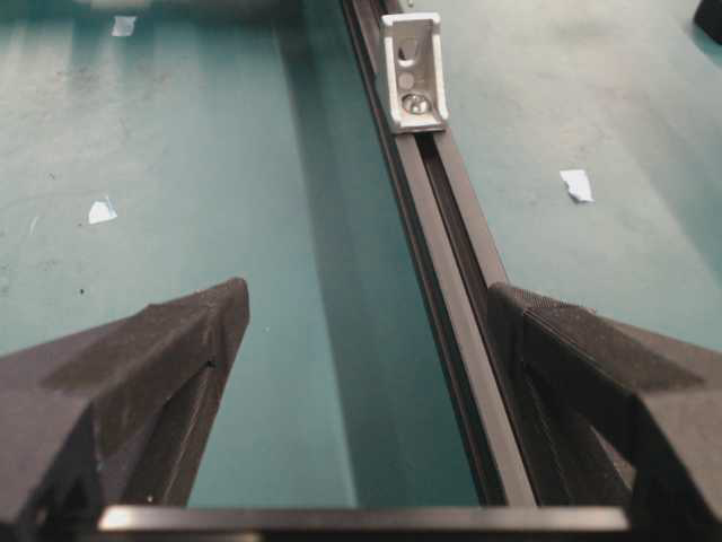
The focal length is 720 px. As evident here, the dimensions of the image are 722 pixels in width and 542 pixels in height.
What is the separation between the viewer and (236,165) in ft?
0.900

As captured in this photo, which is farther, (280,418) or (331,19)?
(331,19)

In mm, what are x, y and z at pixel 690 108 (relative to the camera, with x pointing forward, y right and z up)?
(316, 151, 69)

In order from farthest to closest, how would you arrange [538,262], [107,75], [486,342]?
[107,75], [538,262], [486,342]

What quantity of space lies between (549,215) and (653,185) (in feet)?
0.159

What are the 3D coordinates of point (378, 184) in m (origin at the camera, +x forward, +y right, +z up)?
(0.271, 0.011, 0.031)

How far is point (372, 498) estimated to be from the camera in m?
0.190

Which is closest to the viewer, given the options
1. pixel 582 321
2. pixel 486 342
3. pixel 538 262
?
pixel 582 321

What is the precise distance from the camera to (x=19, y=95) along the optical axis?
29.7cm

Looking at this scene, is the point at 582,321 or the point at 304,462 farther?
the point at 304,462

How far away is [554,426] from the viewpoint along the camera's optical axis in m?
0.134

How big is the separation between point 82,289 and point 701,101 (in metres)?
0.272

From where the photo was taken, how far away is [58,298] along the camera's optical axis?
0.750 feet

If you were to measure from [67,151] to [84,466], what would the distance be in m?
0.212

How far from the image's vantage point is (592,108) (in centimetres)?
31.1

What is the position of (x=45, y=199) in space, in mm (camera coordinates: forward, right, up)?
(258, -109, 24)

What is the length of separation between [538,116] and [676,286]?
0.097m

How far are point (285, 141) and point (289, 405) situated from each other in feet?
0.391

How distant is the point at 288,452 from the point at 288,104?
0.519 feet

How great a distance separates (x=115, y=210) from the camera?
0.256 metres

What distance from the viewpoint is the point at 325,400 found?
20.9 centimetres

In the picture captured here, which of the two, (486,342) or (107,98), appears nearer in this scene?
(486,342)

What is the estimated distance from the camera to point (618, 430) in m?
0.103
